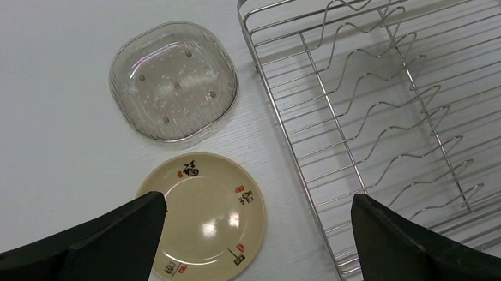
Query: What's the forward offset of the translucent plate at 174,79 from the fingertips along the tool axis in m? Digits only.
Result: 0.264
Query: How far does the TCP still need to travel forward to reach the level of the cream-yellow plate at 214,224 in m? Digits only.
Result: 0.110
